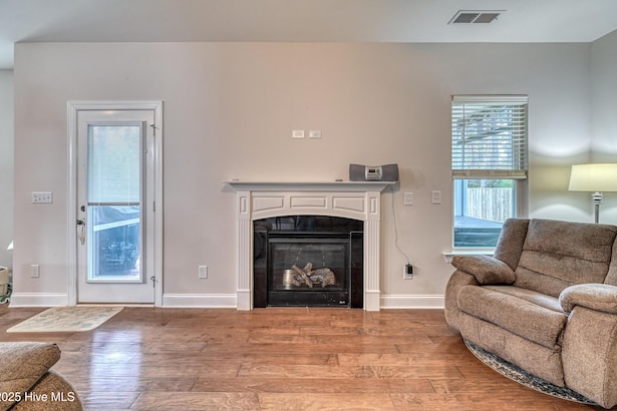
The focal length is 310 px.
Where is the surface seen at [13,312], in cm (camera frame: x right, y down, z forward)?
(-286, 104, 299)

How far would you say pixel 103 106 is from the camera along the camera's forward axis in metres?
3.14

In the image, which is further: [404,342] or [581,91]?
[581,91]

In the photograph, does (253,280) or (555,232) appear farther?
(253,280)

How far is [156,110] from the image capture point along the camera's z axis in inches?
124

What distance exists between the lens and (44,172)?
10.4ft

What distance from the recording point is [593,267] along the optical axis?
7.27 feet

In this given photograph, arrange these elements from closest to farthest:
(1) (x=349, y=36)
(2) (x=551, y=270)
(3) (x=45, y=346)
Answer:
(3) (x=45, y=346)
(2) (x=551, y=270)
(1) (x=349, y=36)

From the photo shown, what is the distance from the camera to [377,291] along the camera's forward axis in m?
3.15

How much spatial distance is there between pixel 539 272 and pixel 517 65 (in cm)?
211

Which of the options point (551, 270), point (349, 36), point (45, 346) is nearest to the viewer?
point (45, 346)

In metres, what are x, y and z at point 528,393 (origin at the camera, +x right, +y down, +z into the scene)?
(1.28, 1.10, 1.83)

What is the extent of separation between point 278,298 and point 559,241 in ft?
8.13

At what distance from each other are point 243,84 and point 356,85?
117 cm

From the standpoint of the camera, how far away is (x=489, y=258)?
258cm

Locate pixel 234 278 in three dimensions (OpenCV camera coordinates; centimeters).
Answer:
(-77, 75, 321)

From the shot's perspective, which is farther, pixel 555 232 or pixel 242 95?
pixel 242 95

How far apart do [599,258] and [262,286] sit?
274 cm

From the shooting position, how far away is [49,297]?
125 inches

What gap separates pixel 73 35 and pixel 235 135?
1.80 metres

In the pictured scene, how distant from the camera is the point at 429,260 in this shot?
10.6ft

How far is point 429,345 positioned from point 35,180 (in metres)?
4.03

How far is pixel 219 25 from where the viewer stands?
2789 mm
